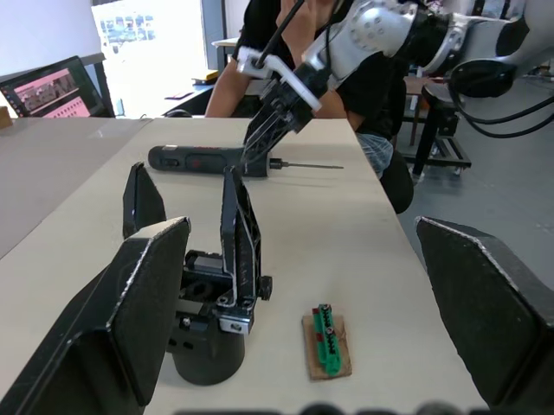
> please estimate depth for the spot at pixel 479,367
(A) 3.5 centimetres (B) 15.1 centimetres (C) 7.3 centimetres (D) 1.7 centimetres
C
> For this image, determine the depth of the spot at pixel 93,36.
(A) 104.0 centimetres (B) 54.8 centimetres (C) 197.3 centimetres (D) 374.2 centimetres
A
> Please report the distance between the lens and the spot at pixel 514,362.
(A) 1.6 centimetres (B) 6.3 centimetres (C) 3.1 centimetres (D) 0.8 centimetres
B
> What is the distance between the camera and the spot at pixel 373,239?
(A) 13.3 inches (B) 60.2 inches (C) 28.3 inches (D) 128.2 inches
A
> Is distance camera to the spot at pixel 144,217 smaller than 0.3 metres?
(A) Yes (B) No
A
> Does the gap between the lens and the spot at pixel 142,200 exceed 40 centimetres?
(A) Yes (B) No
B
